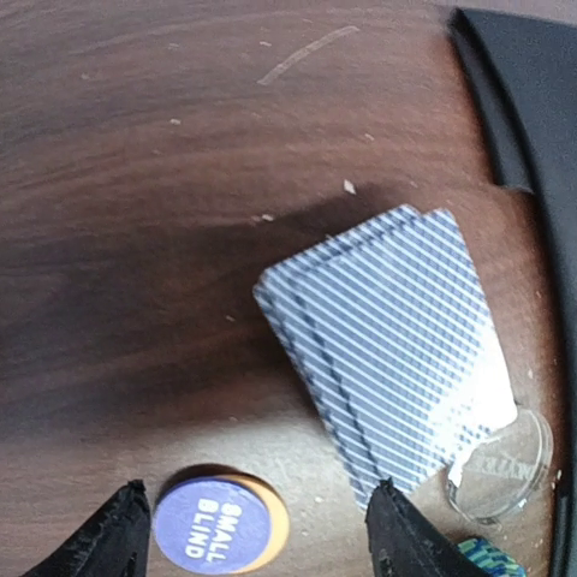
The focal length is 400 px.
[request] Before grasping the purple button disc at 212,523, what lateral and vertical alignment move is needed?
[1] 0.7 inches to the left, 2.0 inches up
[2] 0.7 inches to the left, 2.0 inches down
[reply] 2
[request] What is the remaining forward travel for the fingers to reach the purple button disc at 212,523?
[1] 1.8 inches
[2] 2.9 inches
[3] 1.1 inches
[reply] 3
